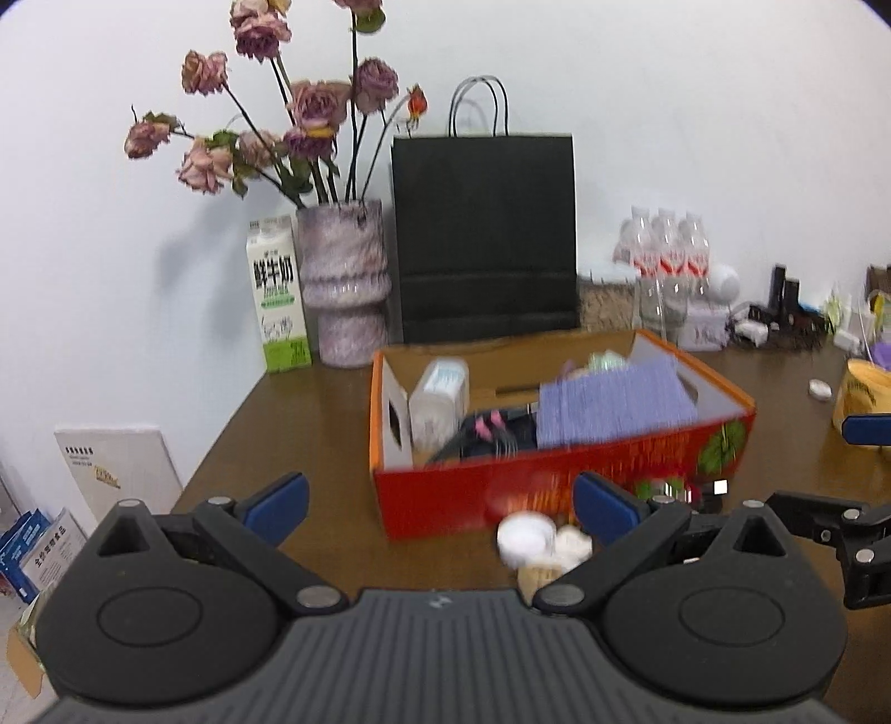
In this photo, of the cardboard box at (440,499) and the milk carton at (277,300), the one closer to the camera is the cardboard box.
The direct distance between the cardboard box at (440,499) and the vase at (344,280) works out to 14.6 inches.
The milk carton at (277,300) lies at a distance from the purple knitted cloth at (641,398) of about 19.8 inches.
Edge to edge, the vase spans 5.0 inches.
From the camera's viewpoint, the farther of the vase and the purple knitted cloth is the vase.
